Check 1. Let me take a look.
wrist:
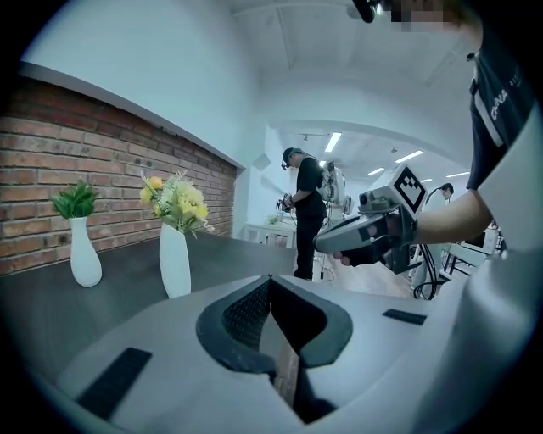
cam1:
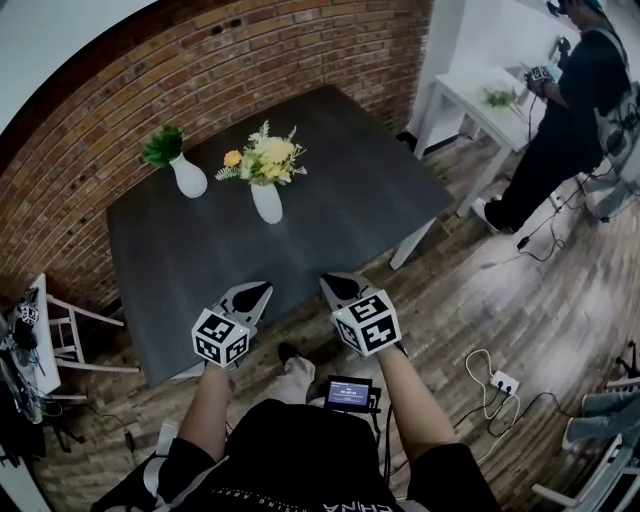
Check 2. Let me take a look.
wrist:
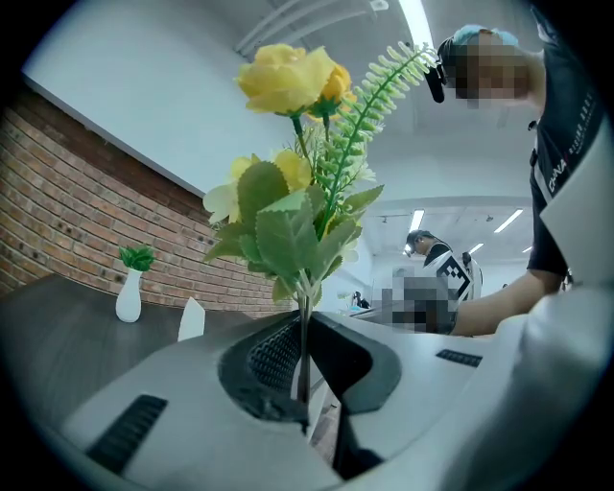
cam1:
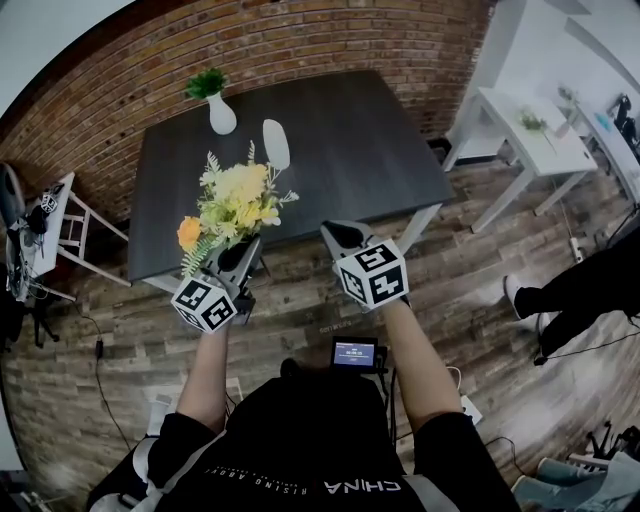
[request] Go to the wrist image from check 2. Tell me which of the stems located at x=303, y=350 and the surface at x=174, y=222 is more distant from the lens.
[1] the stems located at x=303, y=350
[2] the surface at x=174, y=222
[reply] 2
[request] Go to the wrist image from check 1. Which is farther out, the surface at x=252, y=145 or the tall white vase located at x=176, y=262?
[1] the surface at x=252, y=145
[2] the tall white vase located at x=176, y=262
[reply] 1
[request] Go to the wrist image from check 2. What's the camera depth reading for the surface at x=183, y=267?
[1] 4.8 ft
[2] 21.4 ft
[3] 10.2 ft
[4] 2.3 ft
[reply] 4
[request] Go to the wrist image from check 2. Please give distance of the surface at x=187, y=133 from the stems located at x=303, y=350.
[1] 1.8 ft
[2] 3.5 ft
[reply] 2
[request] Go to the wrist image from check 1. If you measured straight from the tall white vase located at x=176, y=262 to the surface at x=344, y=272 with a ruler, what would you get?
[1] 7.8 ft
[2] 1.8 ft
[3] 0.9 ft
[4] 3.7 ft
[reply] 1
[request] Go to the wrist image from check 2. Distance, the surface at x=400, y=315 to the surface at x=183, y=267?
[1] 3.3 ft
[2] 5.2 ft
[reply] 1
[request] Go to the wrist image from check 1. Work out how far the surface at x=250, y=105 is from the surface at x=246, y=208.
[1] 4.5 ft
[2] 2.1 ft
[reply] 1
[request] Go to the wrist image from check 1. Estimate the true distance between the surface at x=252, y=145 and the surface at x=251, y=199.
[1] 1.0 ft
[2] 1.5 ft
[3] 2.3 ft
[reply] 3
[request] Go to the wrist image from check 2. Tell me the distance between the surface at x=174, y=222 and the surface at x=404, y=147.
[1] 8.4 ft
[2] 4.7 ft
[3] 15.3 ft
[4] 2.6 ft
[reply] 1
